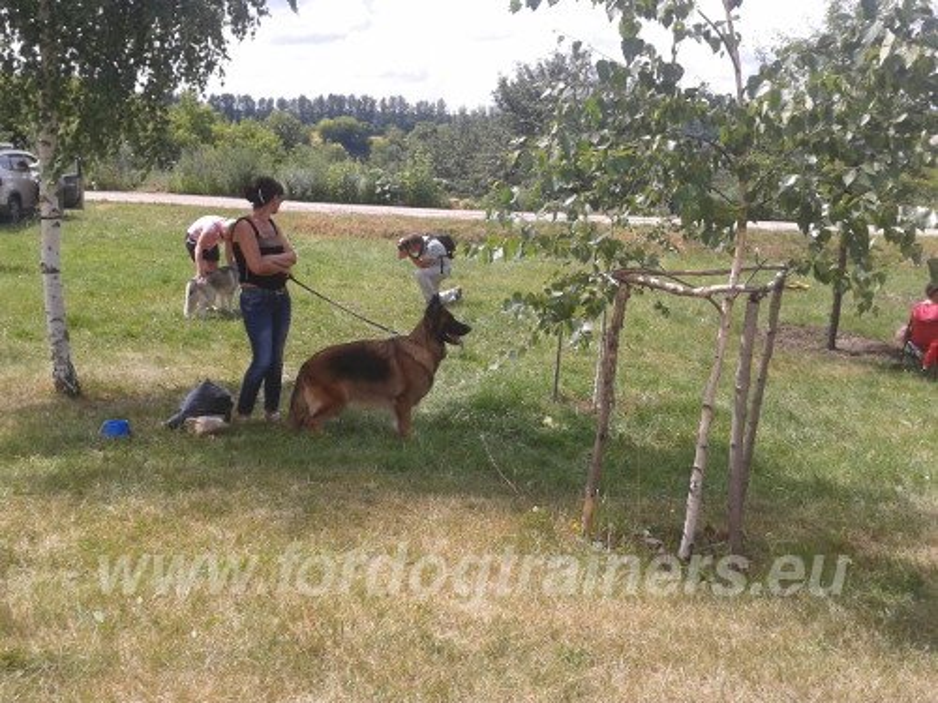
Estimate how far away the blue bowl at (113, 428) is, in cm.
748.8
